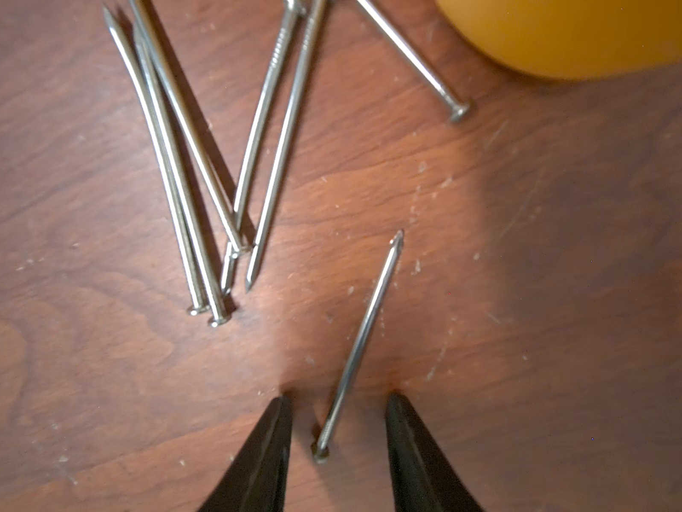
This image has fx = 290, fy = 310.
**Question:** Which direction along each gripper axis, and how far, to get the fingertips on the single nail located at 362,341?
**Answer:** 0.6 cm to the right, 2.5 cm up, 0.5 cm forward

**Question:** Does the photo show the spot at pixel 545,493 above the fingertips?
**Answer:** no

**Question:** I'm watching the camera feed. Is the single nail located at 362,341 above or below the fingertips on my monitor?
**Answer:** above

